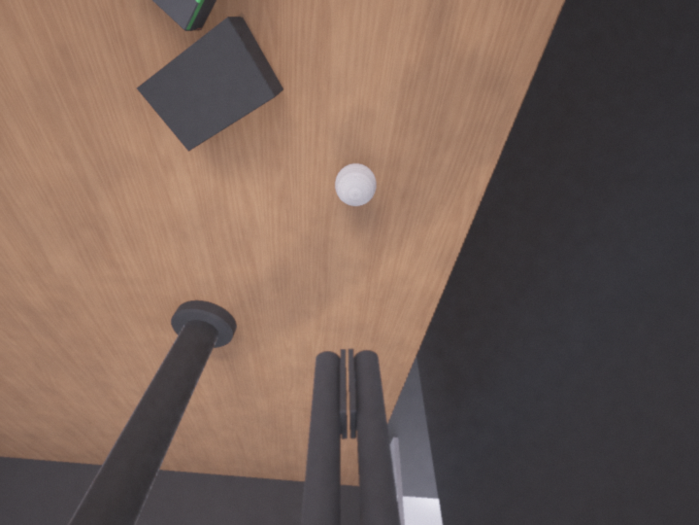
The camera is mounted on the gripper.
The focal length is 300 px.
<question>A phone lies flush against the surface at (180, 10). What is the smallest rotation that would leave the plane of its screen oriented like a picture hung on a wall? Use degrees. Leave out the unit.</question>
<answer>90</answer>
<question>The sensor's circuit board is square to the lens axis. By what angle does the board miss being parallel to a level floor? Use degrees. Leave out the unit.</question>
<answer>39</answer>
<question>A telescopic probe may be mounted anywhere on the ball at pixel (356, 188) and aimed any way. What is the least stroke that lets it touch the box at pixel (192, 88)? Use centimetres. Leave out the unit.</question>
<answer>8.1</answer>
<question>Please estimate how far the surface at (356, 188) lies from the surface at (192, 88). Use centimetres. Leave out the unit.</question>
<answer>15.1</answer>
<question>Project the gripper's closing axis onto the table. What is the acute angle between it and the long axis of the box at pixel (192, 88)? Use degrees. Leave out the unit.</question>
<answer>27</answer>
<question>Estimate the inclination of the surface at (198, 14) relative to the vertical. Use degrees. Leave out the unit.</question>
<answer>1</answer>
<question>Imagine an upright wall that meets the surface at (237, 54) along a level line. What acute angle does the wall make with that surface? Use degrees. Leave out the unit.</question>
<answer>90</answer>
